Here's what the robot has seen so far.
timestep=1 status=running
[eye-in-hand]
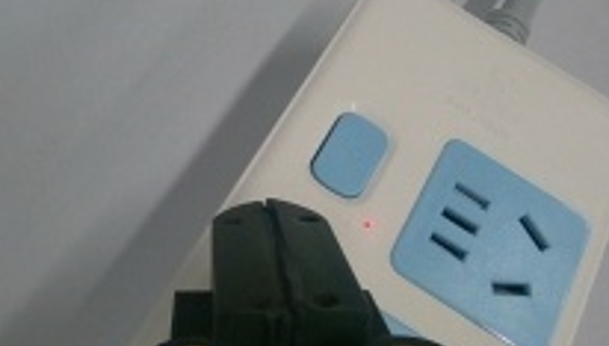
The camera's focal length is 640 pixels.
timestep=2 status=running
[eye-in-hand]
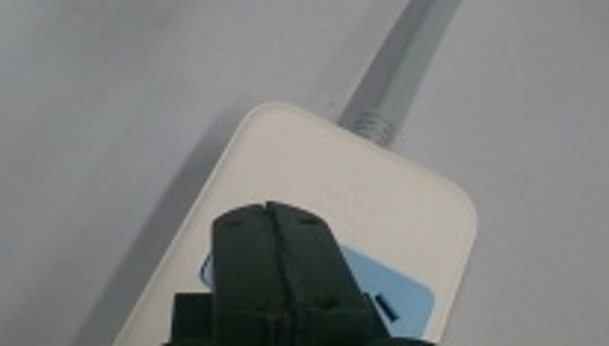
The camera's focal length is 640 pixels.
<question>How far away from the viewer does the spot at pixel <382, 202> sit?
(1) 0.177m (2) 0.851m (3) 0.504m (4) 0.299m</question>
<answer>(1)</answer>
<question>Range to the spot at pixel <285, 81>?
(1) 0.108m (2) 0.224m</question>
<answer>(2)</answer>
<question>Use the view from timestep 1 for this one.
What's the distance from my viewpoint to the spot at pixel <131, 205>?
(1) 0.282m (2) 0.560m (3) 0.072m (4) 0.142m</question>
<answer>(4)</answer>
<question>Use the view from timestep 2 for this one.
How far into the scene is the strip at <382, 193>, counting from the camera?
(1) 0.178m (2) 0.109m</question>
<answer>(1)</answer>
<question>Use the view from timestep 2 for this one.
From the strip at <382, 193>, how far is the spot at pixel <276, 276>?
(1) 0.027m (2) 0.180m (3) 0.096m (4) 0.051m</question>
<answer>(3)</answer>
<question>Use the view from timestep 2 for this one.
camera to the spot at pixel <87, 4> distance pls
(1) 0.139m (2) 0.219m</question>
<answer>(2)</answer>
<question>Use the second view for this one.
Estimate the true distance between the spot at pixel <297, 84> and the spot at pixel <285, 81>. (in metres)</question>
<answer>0.004m</answer>
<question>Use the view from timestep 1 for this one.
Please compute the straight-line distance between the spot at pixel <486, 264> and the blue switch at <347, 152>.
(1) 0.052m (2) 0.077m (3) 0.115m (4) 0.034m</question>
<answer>(4)</answer>
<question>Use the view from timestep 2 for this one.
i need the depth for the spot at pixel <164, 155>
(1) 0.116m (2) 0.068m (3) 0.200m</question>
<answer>(3)</answer>
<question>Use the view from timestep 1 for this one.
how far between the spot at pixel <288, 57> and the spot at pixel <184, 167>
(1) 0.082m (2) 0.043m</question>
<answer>(2)</answer>
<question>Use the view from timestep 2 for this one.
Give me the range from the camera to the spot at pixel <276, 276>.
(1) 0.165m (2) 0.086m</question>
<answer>(2)</answer>
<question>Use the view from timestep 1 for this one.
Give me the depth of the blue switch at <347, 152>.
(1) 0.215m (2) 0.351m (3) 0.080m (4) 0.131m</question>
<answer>(4)</answer>
